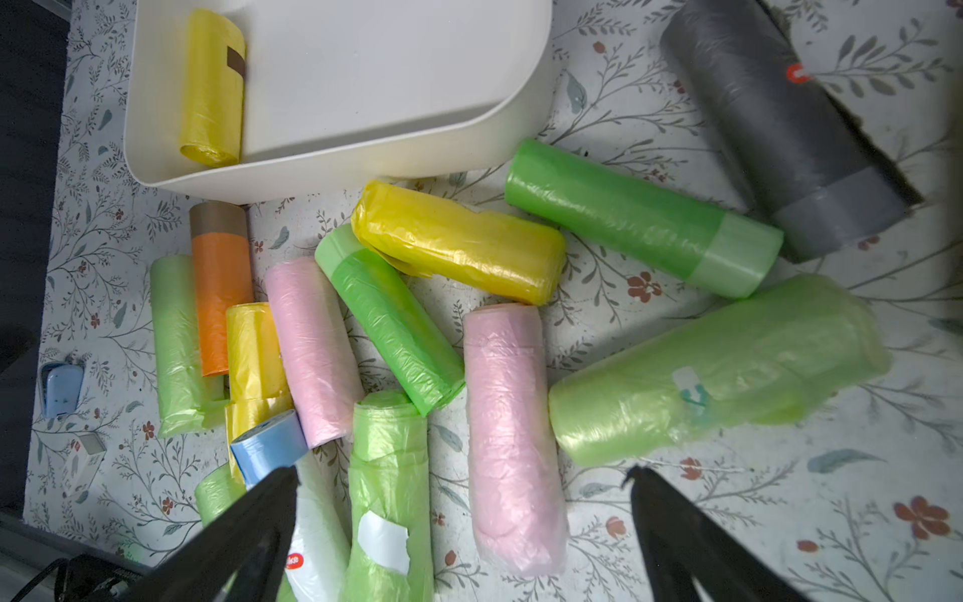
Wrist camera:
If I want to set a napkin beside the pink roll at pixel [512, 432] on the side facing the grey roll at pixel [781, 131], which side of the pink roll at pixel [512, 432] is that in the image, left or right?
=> right
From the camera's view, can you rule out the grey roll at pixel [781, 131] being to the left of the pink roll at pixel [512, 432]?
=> yes
